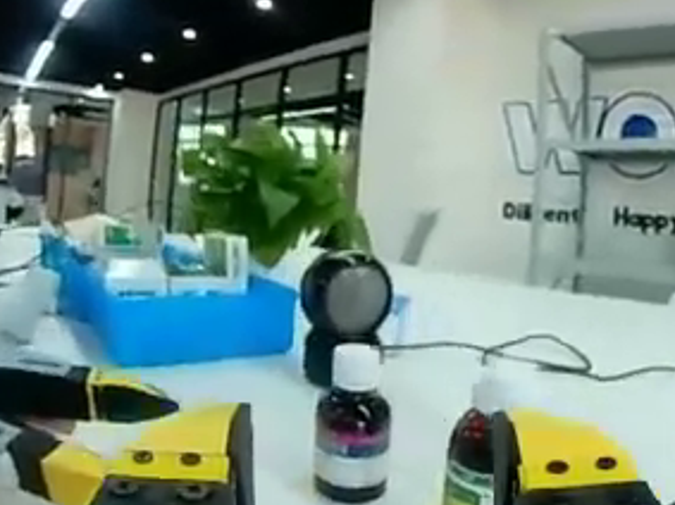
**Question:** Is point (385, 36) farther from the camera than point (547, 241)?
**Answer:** yes

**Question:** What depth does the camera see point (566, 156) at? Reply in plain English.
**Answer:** Approximately 2.60 metres.

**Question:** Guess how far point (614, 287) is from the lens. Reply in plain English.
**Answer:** Roughly 2.37 metres from the viewpoint.

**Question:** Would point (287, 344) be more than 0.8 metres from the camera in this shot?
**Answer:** no

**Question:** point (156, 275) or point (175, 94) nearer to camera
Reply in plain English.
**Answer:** Point (156, 275) is nearer.

